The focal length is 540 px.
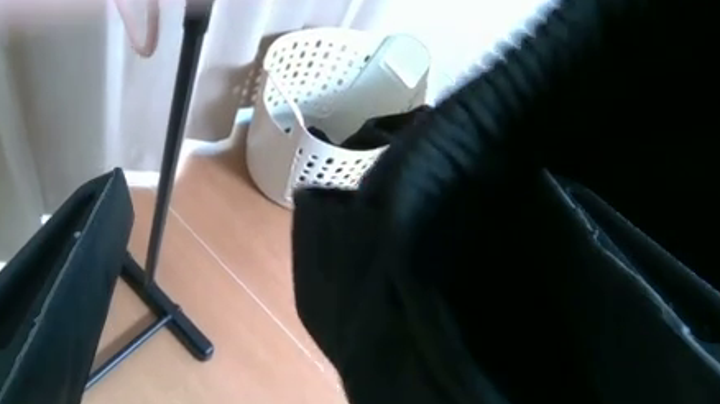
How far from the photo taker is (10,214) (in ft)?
2.901

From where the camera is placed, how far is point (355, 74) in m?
1.453

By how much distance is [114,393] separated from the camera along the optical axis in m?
0.981

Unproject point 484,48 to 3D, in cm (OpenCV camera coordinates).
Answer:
(32.0, -40.4, 146.2)

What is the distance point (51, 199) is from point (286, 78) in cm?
65.2

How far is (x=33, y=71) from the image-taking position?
2.455ft

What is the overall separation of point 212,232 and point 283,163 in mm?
240

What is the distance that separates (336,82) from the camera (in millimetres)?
1465

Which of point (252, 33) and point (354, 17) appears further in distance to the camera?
point (354, 17)

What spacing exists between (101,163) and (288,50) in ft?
1.801

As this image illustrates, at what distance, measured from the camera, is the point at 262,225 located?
1329 mm

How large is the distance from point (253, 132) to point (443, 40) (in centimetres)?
59.6

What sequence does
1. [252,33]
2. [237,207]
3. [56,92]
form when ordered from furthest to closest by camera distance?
[237,207] → [252,33] → [56,92]

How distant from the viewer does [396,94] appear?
1414 mm

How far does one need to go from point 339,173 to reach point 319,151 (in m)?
0.082

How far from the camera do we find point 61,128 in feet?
2.866

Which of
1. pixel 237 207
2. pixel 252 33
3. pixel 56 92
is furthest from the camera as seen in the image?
pixel 237 207

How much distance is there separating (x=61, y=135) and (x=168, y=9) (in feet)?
0.956

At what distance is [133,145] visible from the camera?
113.0 cm

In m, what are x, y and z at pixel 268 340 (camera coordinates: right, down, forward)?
(-0.205, 0.309, 1.169)

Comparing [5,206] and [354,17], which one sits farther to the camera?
[354,17]

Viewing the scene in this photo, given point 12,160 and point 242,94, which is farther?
point 242,94

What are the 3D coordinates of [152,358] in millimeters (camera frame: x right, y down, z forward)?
(-426, 322, 1046)
